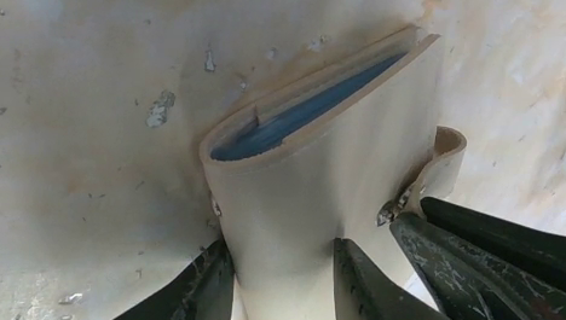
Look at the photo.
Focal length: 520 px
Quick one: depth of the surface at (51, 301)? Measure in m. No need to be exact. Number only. 0.12
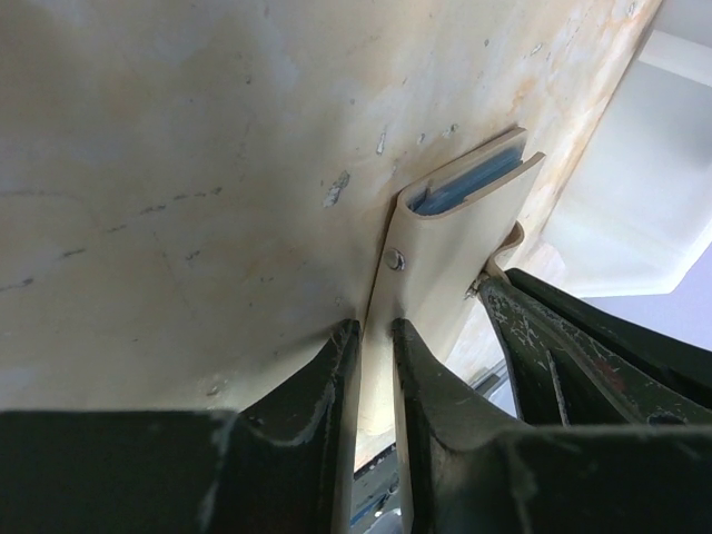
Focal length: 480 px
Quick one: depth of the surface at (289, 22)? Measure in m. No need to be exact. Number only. 0.07
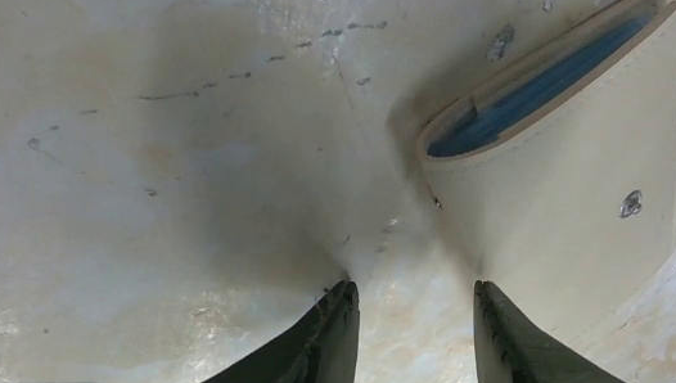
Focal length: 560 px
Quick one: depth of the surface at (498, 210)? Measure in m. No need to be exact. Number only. 0.13
